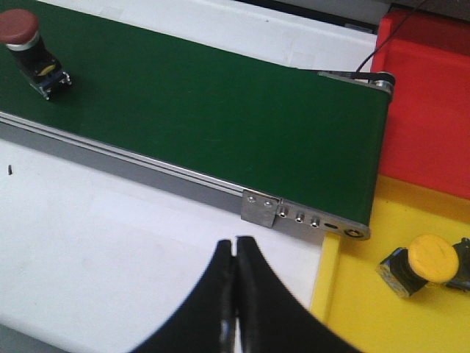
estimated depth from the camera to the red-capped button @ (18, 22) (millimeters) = 303
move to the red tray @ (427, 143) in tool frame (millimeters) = 221 right; 51 down; 313 forward
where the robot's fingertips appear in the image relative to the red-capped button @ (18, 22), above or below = below
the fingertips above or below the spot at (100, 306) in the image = above
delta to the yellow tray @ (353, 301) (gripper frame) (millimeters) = 109 right; 167 down; 179 forward
